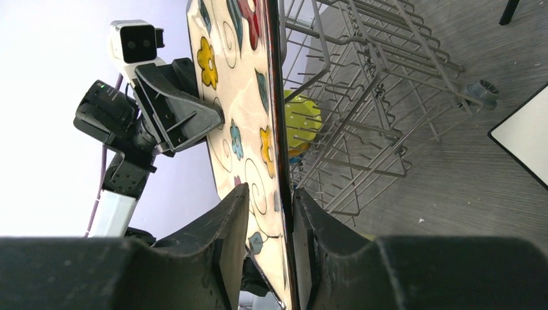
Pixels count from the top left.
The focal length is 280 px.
Query: From where this photo was taken, how far away is the point at (217, 108)?
A: 26.4 centimetres B: 44.5 centimetres
Result: A
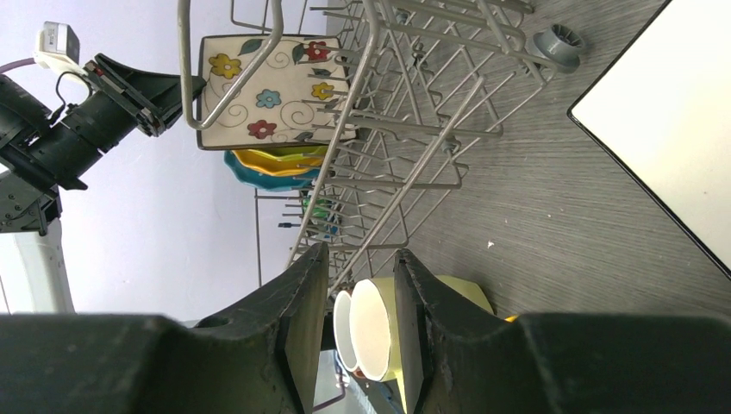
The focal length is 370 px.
Query: From where this photo was taken, how far away is the point at (509, 218)?
A: 69.5 centimetres B: 31.8 centimetres C: 152.0 centimetres
Result: B
